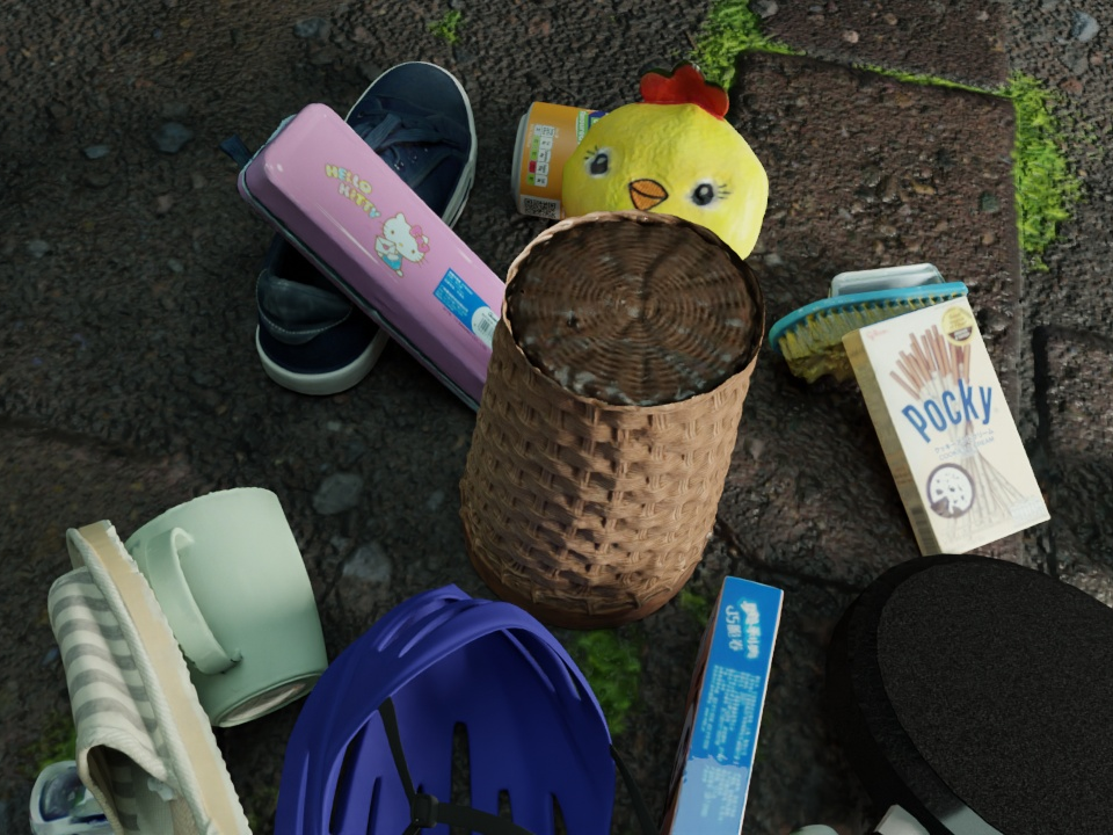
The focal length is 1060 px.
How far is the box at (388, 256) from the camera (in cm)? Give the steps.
Edge pixels: (267, 141), (491, 358)
True size parallel to the image plane ≈ 18.9 cm
Size in pixels = √((491 - 267)² + (358 - 141)²) = 312 px
Distance from the camera = focal length · true size / size in pixels = 1060 · 18.9 / 312 = 64.2 cm
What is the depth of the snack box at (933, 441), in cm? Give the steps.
Edge pixels: (903, 313), (990, 543)
True size parallel to the image plane ≈ 15.2 cm
Size in pixels = √((990 - 903)² + (543 - 313)²) = 246 px
Distance from the camera = focal length · true size / size in pixels = 1060 · 15.2 / 246 = 65.5 cm
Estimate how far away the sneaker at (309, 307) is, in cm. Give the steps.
Edge pixels: (453, 75), (277, 383)
True size parallel to the image plane ≈ 23.7 cm
Size in pixels = √((453 - 277)² + (383 - 75)²) = 355 px
Distance from the camera = focal length · true size / size in pixels = 1060 · 23.7 / 355 = 70.8 cm
